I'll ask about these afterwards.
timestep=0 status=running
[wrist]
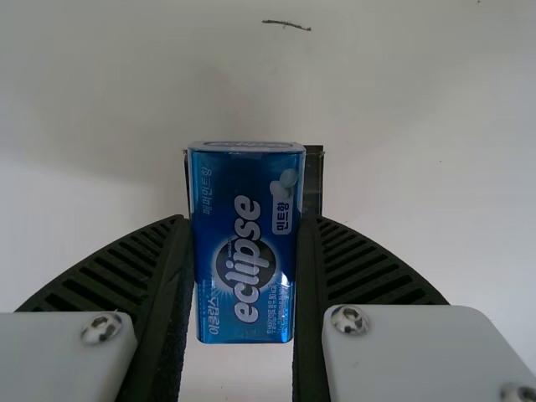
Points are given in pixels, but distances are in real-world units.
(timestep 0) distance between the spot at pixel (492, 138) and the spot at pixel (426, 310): 16 cm.
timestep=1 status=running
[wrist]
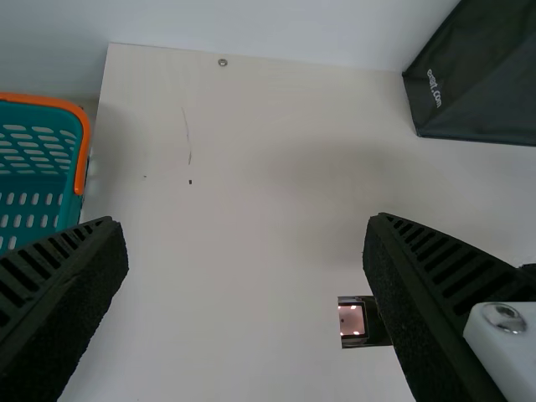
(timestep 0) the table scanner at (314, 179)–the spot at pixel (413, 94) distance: 7 cm.
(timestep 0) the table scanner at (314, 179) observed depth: 17 cm.
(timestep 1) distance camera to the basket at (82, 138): 36 cm.
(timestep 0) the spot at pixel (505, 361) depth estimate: 6 cm.
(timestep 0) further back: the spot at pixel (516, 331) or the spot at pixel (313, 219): The spot at pixel (516, 331).
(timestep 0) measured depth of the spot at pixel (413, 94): 17 cm.
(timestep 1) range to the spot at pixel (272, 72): 52 cm.
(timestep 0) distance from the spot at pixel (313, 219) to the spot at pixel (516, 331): 21 cm.
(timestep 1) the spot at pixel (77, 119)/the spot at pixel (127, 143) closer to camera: The spot at pixel (77, 119).
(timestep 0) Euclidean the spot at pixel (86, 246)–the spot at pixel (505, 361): 17 cm.
